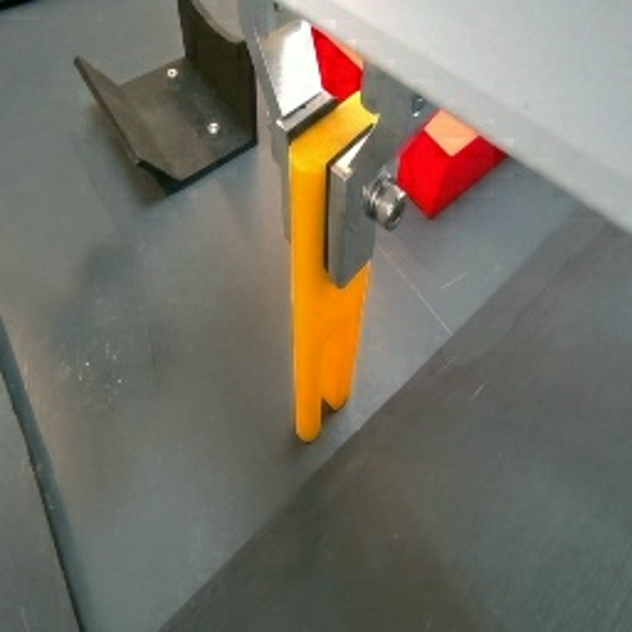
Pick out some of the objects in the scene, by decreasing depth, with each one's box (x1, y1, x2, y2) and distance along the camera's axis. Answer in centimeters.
1. black plastic bracket: [74, 0, 257, 193]; 34.0 cm
2. red block: [314, 30, 506, 217]; 27.8 cm

